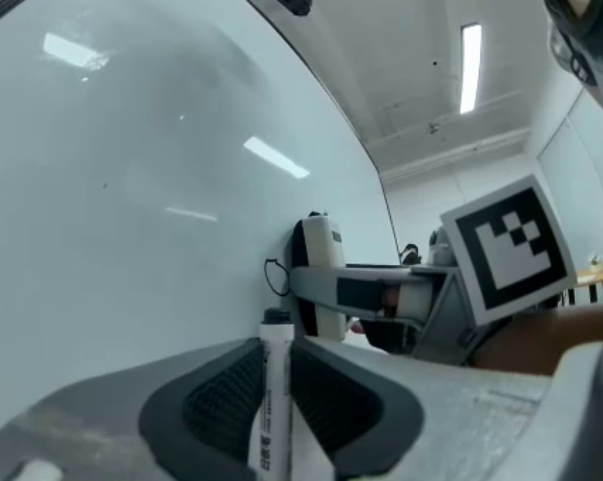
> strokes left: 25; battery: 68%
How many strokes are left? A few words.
25 strokes
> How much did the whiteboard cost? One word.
Unknown
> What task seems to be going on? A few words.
Gripping a marker by a whiteboard
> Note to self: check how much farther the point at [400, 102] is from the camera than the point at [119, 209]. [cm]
Approximately 270.2 cm.
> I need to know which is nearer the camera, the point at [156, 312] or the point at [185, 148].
Pretty sure it's the point at [156, 312].
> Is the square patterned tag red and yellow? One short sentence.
No, the square patterned tag is black and white.
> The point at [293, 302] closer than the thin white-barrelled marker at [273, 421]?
No.
